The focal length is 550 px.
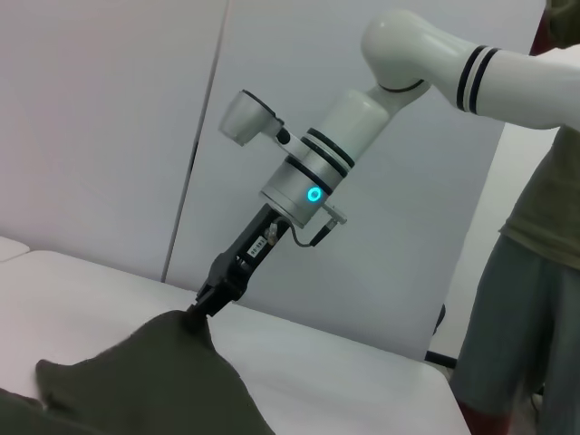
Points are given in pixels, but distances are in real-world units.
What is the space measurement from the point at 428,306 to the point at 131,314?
15.88 inches

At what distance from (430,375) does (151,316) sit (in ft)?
1.201

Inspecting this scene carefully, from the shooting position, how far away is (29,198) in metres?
0.795

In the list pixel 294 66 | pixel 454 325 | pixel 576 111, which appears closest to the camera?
pixel 576 111

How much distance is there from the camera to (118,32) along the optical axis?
2.443 feet

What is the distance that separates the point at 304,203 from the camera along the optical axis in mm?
493

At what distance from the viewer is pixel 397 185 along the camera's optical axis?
75.4 centimetres

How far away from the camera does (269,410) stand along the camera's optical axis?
527mm

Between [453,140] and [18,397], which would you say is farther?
[453,140]

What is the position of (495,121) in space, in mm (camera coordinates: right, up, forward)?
(278, 131, 733)

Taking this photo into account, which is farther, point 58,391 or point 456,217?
point 456,217

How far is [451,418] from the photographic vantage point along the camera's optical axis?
62.1cm

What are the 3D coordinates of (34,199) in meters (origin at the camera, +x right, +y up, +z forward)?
(-0.355, 0.030, 0.794)

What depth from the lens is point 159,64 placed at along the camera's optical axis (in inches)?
29.41

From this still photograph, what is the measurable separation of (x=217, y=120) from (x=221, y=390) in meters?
0.380

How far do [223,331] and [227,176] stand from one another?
0.217m

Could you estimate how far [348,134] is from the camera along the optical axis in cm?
49.6

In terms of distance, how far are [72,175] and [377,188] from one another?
16.79 inches

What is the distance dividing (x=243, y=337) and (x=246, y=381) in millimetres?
108

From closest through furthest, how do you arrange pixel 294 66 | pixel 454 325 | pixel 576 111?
pixel 576 111, pixel 294 66, pixel 454 325

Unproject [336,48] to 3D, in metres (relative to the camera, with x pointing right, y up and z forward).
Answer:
(0.069, 0.226, 0.726)

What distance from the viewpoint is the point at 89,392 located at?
467 millimetres

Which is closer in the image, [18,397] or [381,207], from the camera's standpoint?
[18,397]
